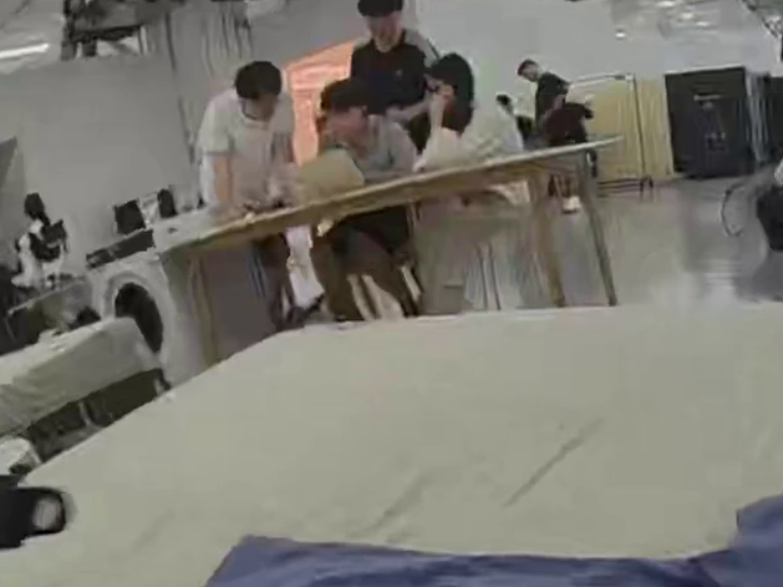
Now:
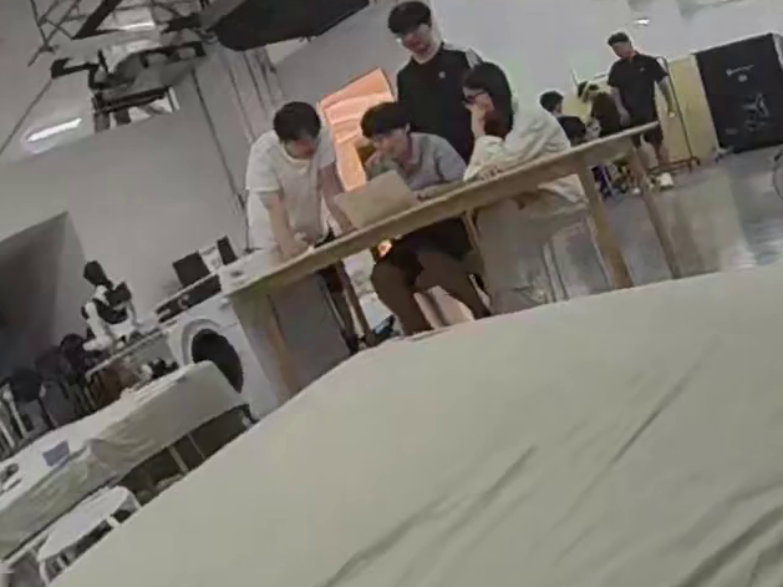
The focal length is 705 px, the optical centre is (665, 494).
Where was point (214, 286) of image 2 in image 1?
[148, 239]
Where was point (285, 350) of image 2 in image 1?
[209, 319]
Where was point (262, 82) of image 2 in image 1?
[232, 37]
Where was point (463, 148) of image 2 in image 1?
[418, 137]
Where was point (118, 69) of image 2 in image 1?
[95, 0]
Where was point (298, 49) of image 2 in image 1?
[274, 8]
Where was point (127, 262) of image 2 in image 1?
[68, 200]
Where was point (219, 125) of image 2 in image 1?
[183, 73]
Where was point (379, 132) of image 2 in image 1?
[335, 108]
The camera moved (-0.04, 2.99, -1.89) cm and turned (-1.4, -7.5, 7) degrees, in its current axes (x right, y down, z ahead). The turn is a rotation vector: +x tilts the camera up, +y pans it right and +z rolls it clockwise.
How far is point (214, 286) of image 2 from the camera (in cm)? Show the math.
Same point in image 1: (148, 239)
Lens distortion: too large to triangulate
Depth ≈ 266.2 cm
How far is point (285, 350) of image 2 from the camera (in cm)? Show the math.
Same point in image 1: (209, 319)
Lens distortion: too large to triangulate
Depth ≈ 278.6 cm
